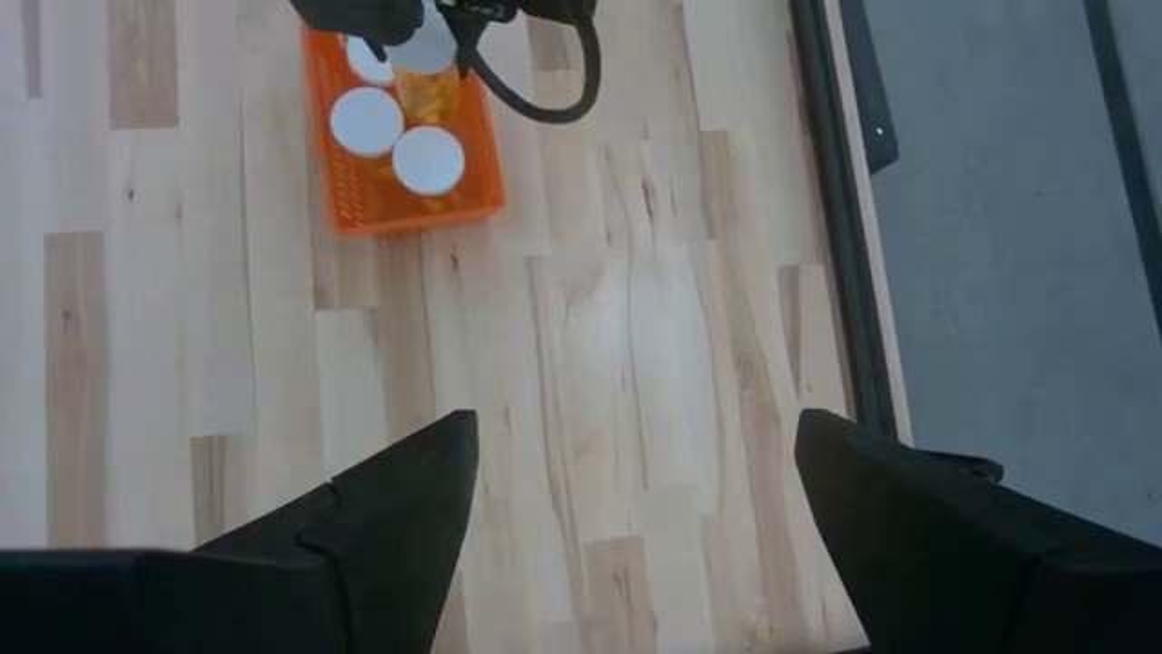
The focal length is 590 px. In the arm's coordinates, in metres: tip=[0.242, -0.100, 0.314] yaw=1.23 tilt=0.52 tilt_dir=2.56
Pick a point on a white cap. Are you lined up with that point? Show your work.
White cap: at (429, 153)
Going straight down, the gripper lands at: (536, 420)
Error right in the picture ≈ -0.075 m
Error up in the picture ≈ 0.169 m
Picture right, in the arm's axes = (cos(yaw), sin(yaw)) = (cos(1.23), sin(1.23)) = (0.334, 0.942)
Picture up, in the arm's axes = (-sin(yaw), cos(yaw)) = (-0.942, 0.334)
Move = error right × picture right + error up × picture up = -0.075 × (0.334, 0.942) + 0.169 × (-0.942, 0.334) = (-0.184, -0.014) m
Goal = tip + move = (0.242, -0.100) + (-0.184, -0.014) = (0.058, -0.114) m
Length of the move = √((-0.184)² + (-0.014)²) = 0.185 m
Lined up (within 0.02 m)? 0.185 ≥ 0.02, so no
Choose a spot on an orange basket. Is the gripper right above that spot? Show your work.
Orange basket: at (373, 208)
Going straight down, the gripper lands at: (536, 420)
Error right in the picture ≈ -0.122 m
Error up in the picture ≈ 0.154 m
Picture right, in the arm's axes = (cos(yaw), sin(yaw)) = (cos(1.23), sin(1.23)) = (0.334, 0.942)
Picture up, in the arm's axes = (-sin(yaw), cos(yaw)) = (-0.942, 0.334)
Move = error right × picture right + error up × picture up = -0.122 × (0.334, 0.942) + 0.154 × (-0.942, 0.334) = (-0.186, -0.063) m
Goal = tip + move = (0.242, -0.100) + (-0.186, -0.063) = (0.056, -0.163) m
Length of the move = √((-0.186)² + (-0.063)²) = 0.196 m
Lined up (within 0.02 m)? 0.196 ≥ 0.02, so no
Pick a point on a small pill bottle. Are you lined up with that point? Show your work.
Small pill bottle: at (422, 57)
Going straight down, the gripper lands at: (536, 420)
Error right in the picture ≈ -0.072 m
Error up in the picture ≈ 0.197 m
Picture right, in the arm's axes = (cos(yaw), sin(yaw)) = (cos(1.23), sin(1.23)) = (0.334, 0.942)
Picture up, in the arm's axes = (-sin(yaw), cos(yaw)) = (-0.942, 0.334)
Move = error right × picture right + error up × picture up = -0.072 × (0.334, 0.942) + 0.197 × (-0.942, 0.334) = (-0.210, -0.002) m
Goal = tip + move = (0.242, -0.100) + (-0.210, -0.002) = (0.032, -0.102) m
Length of the move = √((-0.210)² + (-0.002)²) = 0.210 m
Lined up (within 0.02 m)? 0.210 ≥ 0.02, so no
